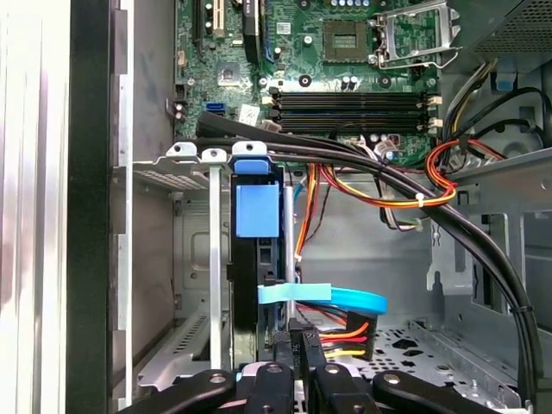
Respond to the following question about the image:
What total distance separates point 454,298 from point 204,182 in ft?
0.770

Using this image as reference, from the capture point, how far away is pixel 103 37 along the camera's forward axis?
0.156 m

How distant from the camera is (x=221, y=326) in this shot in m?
0.172

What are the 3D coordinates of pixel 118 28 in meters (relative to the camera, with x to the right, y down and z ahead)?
(-0.075, -0.087, 0.162)

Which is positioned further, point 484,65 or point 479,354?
point 484,65

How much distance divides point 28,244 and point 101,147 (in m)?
0.241

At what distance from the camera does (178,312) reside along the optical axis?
0.317 m

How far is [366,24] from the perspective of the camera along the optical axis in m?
0.317

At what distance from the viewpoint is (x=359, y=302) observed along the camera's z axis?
0.167 meters

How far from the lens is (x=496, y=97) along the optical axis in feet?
1.069

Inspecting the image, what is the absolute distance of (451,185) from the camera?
0.805 ft

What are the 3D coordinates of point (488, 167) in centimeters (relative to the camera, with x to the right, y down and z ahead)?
(15.0, -3.0, 23.8)

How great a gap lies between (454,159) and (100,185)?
27.9 centimetres

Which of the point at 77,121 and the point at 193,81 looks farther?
the point at 193,81

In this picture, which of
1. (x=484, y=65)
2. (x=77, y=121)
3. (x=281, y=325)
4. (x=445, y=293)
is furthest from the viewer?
(x=484, y=65)

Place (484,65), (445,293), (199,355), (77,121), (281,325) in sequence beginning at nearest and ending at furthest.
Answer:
(77,121) < (281,325) < (199,355) < (445,293) < (484,65)

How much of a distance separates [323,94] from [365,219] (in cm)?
12.4

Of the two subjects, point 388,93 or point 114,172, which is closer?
point 114,172

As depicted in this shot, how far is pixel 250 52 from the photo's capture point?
27.5 cm

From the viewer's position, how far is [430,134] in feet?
1.036

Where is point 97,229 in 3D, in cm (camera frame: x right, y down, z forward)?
(-8.0, 0.9, 15.2)

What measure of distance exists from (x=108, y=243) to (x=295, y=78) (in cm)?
23.3

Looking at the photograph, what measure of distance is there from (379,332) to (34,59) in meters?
0.421
